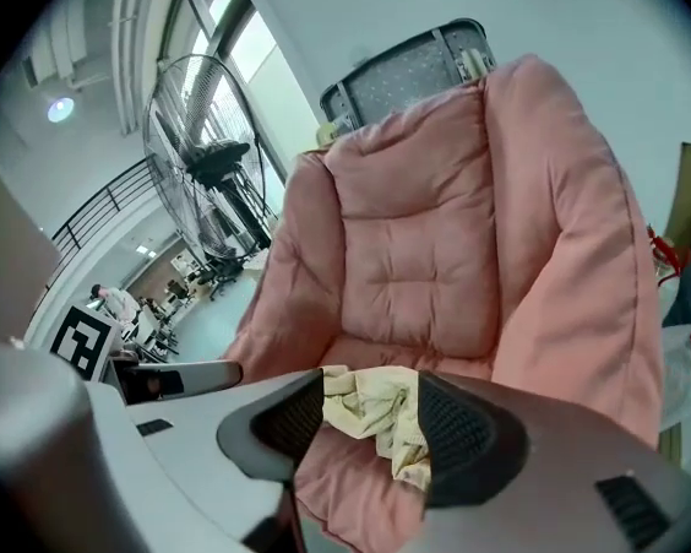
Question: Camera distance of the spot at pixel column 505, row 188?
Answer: about 19.6 centimetres

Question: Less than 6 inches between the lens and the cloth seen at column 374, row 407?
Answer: no

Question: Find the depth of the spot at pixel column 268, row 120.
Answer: about 144.5 centimetres

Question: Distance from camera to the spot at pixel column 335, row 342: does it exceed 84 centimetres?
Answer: no

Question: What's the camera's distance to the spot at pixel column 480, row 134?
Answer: about 21.8 centimetres

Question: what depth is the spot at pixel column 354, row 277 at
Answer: about 44.9 centimetres

